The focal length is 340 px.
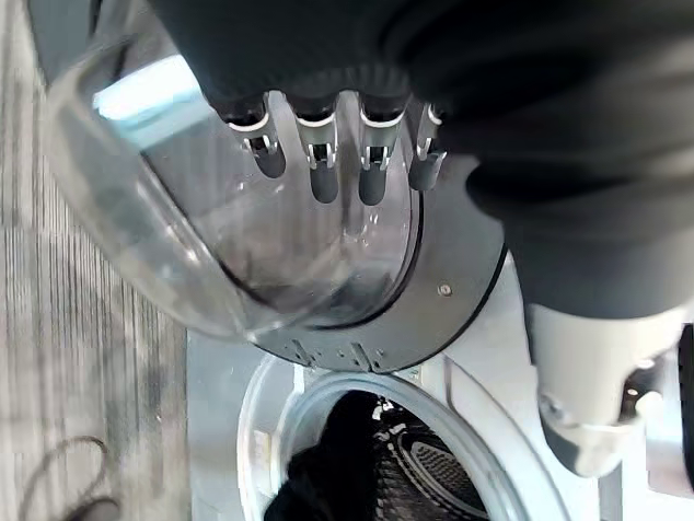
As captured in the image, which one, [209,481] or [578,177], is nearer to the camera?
[578,177]

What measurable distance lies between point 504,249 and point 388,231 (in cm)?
9.0

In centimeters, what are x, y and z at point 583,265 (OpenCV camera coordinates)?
(4.2, 0.1, 6.0)

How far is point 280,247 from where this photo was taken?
0.29 metres

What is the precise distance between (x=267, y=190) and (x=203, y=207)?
0.05 metres

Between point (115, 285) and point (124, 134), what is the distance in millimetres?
405

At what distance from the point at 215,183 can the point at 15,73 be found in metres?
0.44

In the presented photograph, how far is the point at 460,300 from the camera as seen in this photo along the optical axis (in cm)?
25.6

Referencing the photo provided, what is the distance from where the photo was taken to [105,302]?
55.0 centimetres

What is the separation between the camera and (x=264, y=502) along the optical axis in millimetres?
488

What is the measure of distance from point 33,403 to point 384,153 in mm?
612

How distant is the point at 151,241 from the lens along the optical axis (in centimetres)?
26.5

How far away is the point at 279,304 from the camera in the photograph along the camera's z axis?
302mm

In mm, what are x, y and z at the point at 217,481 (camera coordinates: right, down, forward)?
(-212, 362, 548)

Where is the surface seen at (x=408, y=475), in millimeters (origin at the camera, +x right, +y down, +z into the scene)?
(137, 476, 728)

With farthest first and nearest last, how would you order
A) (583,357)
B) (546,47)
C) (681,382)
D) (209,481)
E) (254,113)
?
1. (209,481)
2. (681,382)
3. (254,113)
4. (583,357)
5. (546,47)

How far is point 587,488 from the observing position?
0.844 feet

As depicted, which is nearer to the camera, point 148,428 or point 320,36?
point 320,36

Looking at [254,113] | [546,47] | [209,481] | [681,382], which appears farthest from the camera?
[209,481]

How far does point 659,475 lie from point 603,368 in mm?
276

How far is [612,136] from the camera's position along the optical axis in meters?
0.05

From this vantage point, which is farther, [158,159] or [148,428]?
[148,428]

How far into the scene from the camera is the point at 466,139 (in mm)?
65
